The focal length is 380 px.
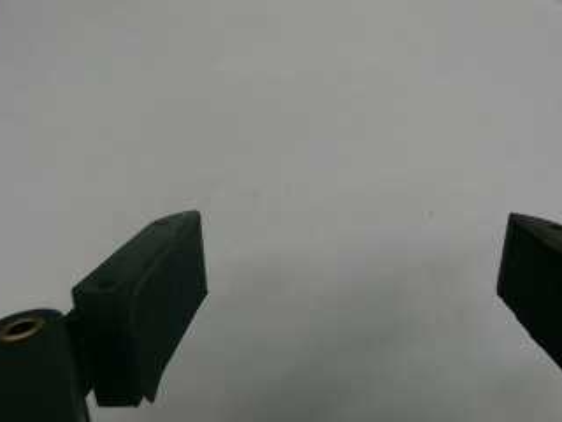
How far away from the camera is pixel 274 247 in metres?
0.161

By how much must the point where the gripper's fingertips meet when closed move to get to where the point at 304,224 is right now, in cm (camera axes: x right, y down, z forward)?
(-1.0, -0.2, 5.5)

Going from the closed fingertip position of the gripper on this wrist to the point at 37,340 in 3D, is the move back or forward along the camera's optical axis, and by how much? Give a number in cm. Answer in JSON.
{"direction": "back", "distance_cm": 5.1}

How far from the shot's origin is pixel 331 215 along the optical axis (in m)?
0.169

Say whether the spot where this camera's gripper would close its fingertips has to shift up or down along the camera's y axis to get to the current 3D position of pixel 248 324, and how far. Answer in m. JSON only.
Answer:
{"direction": "down", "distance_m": 0.035}

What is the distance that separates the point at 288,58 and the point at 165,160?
0.343 ft

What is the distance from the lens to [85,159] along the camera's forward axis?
0.200 m

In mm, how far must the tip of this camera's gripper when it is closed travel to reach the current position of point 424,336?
56

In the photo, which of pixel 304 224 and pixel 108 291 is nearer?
pixel 108 291

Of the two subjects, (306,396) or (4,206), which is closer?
(306,396)

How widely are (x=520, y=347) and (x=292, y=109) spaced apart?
0.156 metres

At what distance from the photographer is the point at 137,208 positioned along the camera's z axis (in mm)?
179

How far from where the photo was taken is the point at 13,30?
27.8cm

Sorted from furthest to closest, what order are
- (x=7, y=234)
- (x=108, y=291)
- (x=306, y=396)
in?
(x=7, y=234)
(x=306, y=396)
(x=108, y=291)

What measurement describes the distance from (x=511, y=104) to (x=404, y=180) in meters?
0.088

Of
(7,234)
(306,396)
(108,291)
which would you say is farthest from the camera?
(7,234)

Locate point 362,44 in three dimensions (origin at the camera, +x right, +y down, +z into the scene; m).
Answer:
(0.054, -0.108, 0.244)

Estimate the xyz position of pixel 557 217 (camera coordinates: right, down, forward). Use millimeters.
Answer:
(126, 3, 162)

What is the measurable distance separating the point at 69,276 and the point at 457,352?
154 mm

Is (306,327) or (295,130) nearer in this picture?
(306,327)

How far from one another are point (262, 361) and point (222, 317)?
2.3 centimetres

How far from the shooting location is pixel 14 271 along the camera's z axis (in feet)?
0.542

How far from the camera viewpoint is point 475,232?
6.27 inches

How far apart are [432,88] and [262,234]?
136mm

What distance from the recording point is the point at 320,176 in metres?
0.182

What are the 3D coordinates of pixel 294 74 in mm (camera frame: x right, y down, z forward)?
(8, -82, 231)

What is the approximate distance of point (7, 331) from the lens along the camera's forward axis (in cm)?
6.5
